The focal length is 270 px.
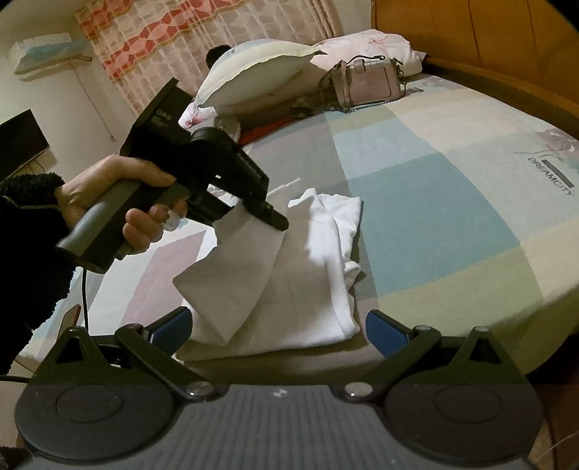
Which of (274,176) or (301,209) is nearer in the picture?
(301,209)

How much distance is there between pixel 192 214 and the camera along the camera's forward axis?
284 mm

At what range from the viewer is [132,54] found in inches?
76.29

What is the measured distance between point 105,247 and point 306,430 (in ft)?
0.590

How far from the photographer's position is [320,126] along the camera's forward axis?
69.2cm

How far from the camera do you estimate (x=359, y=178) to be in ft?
1.382

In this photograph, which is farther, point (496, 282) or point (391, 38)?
point (391, 38)

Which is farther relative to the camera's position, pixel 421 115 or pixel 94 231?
pixel 421 115

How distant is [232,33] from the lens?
6.209ft

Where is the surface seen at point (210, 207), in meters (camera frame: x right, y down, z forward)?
(-0.074, -0.044, 0.280)

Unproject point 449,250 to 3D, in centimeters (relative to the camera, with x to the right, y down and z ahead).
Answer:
(18.3, 0.2, 25.0)

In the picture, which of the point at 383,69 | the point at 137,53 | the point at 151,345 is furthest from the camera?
the point at 137,53

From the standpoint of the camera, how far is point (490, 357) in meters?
0.063

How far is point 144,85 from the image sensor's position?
218.7 centimetres

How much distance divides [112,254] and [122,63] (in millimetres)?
3102

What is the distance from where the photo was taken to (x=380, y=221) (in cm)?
32.8

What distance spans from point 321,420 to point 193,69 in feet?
9.413

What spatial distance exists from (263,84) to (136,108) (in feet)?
7.938

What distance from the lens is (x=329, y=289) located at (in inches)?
10.40

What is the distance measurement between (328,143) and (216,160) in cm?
43.1

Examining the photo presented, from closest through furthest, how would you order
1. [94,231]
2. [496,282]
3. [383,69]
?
[94,231]
[496,282]
[383,69]

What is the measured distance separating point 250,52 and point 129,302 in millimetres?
776

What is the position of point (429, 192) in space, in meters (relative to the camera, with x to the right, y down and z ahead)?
(0.205, -0.078, 0.326)
